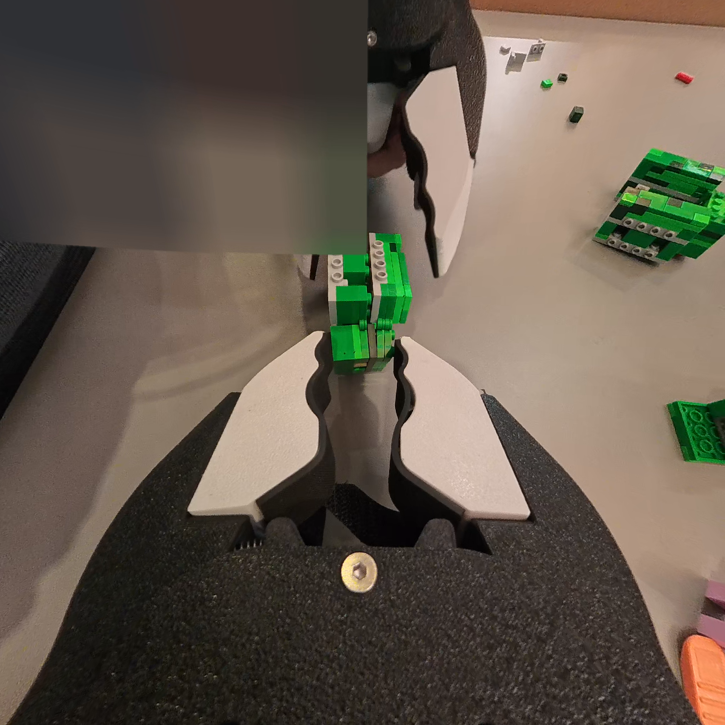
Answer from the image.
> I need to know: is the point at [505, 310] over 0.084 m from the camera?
Yes
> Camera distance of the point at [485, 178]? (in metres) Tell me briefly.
Around 0.250 m.
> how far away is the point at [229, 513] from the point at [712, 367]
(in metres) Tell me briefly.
About 0.272 m.
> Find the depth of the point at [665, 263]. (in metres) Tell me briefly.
About 0.218 m from the camera.
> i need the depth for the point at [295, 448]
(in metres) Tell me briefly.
Roughly 0.075 m.
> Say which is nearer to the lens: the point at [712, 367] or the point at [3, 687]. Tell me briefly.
Going with the point at [3, 687].
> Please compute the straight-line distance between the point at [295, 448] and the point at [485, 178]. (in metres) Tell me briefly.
Roughly 0.272 m in a straight line.
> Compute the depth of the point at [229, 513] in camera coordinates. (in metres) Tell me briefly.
That's 0.062 m.
